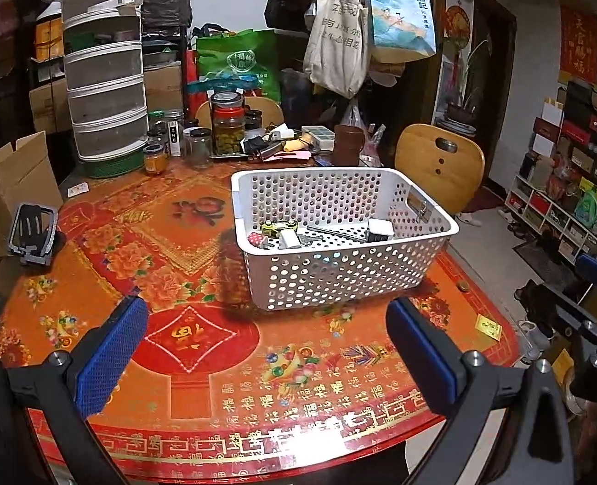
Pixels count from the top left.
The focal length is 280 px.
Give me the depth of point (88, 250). 43.2cm
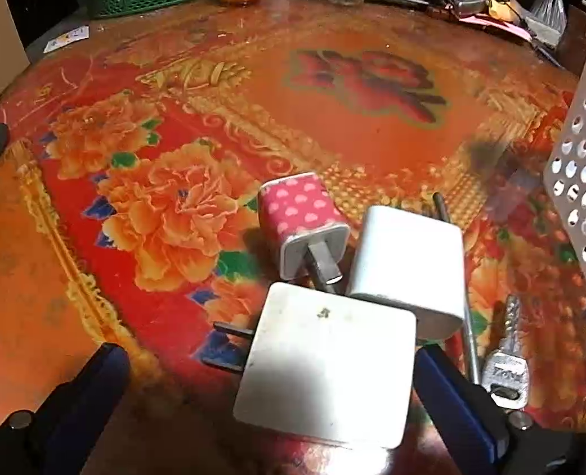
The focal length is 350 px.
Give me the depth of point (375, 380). 9.2cm
